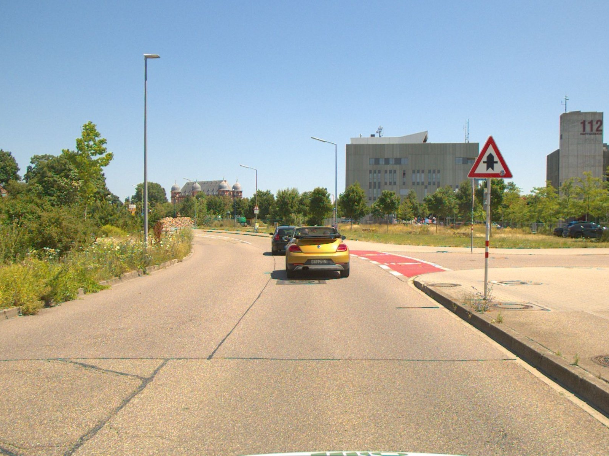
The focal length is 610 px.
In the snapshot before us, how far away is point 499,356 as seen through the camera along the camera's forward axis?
708 centimetres

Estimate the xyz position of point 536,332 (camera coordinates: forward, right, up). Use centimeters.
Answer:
(761, 290, -125)

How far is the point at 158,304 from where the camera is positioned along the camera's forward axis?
1171 centimetres

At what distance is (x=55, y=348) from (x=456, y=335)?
5.13m

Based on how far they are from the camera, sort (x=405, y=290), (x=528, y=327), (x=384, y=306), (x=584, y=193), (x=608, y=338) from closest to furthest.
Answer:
(x=608, y=338) < (x=528, y=327) < (x=384, y=306) < (x=405, y=290) < (x=584, y=193)

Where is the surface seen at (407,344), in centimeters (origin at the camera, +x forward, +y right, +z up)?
(769, 129, -140)

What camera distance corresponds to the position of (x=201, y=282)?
1597cm

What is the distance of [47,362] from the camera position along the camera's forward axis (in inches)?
268

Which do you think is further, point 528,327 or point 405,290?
point 405,290

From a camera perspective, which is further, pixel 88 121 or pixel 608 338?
pixel 88 121

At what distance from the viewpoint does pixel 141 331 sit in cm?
869

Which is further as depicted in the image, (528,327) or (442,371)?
(528,327)

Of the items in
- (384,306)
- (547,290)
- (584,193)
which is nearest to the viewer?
(384,306)

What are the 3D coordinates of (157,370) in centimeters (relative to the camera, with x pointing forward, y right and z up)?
(632, -149, -139)

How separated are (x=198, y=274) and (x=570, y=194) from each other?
46924 mm

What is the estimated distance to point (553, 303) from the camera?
1025 cm

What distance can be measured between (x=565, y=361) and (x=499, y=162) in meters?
5.50

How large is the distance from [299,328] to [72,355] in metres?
3.08

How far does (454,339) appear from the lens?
7.98 meters

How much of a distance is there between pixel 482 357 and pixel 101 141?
23.3m

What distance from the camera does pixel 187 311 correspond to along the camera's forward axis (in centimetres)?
1086

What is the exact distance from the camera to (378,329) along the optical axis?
8.67m

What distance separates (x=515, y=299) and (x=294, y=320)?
4155 millimetres
